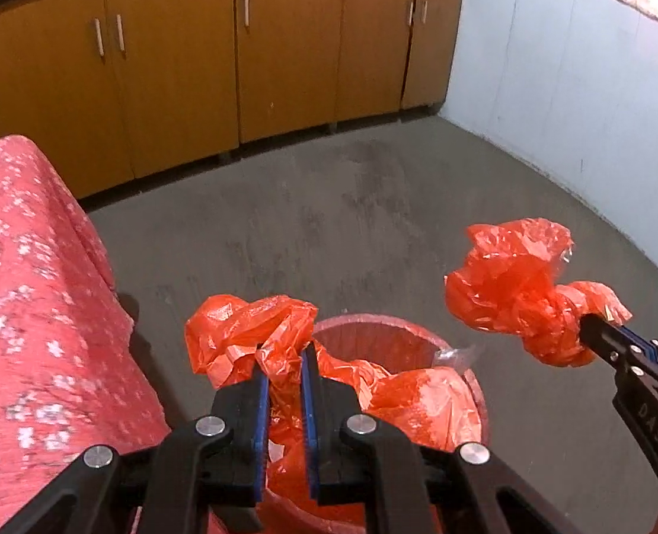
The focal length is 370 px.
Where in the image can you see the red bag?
(406,393)

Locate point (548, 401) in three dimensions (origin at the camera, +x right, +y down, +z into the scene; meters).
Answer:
(0.511, 0.304, 0.689)

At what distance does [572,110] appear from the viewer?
1209 millimetres

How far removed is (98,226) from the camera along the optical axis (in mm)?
946

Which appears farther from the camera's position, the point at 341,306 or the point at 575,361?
the point at 341,306

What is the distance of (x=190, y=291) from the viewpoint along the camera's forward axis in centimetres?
81.9

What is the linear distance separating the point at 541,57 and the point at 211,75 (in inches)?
53.42

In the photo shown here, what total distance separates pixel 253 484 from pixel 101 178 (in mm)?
1144

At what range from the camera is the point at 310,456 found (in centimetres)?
7.3

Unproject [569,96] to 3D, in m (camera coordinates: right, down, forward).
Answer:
(1.052, -0.707, 1.188)

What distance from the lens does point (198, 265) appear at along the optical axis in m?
0.879

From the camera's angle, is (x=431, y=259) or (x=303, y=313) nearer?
(x=303, y=313)

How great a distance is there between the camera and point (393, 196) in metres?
1.176

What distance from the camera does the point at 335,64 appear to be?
3.966 feet

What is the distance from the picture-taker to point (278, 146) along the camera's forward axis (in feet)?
4.425

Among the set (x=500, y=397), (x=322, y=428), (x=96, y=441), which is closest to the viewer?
(x=322, y=428)

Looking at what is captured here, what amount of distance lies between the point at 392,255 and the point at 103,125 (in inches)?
35.37

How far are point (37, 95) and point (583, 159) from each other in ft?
6.476
